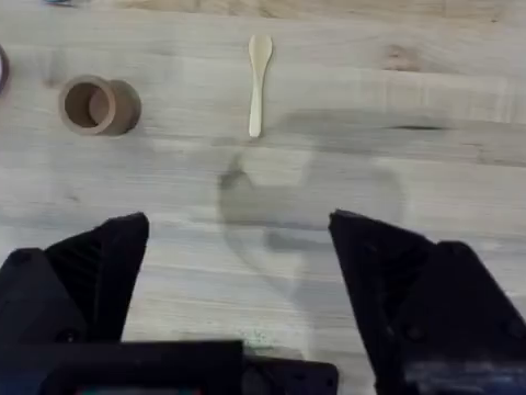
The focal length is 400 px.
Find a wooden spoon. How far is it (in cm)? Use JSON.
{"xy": [261, 43], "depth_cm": 42.6}
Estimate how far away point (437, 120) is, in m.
0.428
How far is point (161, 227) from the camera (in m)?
0.458
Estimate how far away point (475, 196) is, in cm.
43.6
